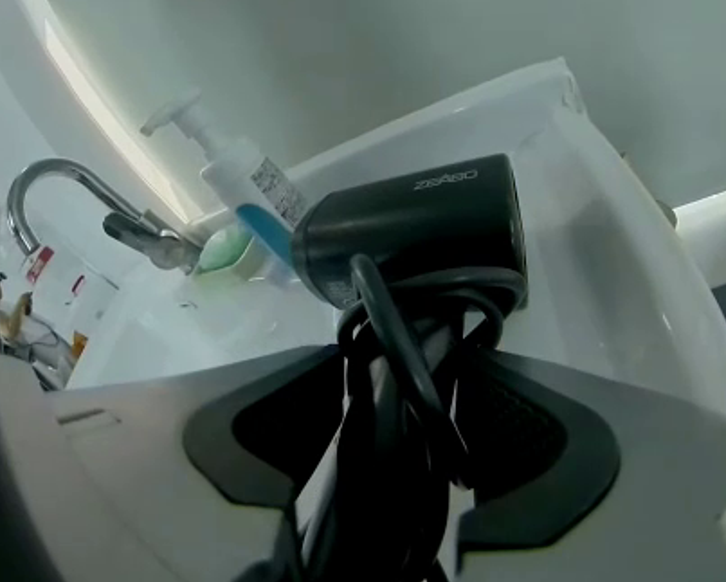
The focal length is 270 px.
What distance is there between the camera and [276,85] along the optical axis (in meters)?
0.317

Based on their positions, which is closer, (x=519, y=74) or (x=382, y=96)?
(x=519, y=74)

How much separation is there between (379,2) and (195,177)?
0.520 meters

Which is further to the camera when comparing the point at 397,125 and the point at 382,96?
the point at 382,96

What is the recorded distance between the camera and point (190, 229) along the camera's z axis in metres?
0.378

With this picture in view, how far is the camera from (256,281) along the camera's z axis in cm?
27.0

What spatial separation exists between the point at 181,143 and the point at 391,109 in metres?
0.441

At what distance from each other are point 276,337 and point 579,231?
0.728ft

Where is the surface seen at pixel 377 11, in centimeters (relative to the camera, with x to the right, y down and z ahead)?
(0.4, -31.3, 20.6)

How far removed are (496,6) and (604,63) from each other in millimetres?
161

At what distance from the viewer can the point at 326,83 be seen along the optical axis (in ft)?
0.987

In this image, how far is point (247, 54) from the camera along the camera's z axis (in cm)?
28.2

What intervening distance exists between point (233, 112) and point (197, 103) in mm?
297

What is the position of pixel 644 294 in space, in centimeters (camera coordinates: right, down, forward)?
(11.7, 1.0, 8.2)

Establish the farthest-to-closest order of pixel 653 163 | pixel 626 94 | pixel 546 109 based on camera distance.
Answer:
pixel 653 163
pixel 626 94
pixel 546 109

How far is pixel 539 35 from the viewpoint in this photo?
0.178 m

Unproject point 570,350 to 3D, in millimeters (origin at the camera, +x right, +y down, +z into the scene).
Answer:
(86, 30, 99)

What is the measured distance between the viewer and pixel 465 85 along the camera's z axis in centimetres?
25.7

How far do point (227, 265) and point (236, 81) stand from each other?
284 mm

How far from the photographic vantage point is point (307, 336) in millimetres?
205

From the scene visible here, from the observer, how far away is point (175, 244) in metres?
0.343

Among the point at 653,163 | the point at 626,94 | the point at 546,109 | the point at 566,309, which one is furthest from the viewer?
the point at 653,163

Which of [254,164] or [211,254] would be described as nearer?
[254,164]
